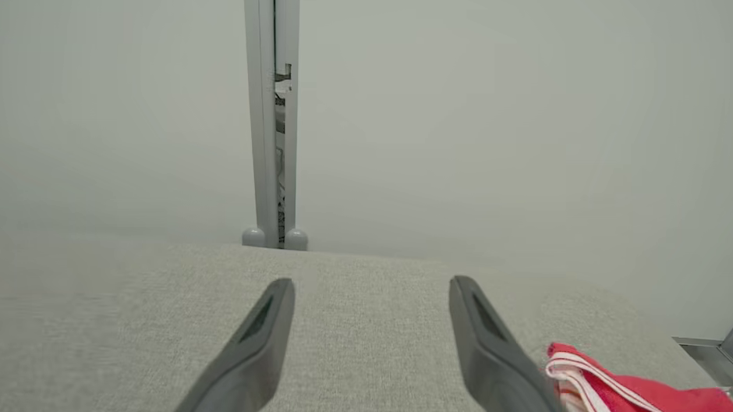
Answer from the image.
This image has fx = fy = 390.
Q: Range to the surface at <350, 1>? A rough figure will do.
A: 21 inches
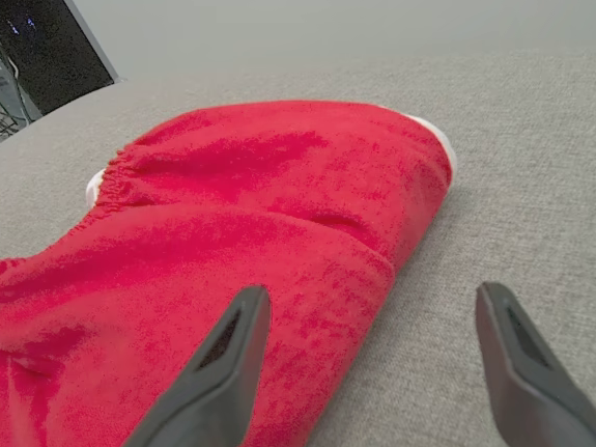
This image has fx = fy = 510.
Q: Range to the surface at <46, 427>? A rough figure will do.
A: 6 inches
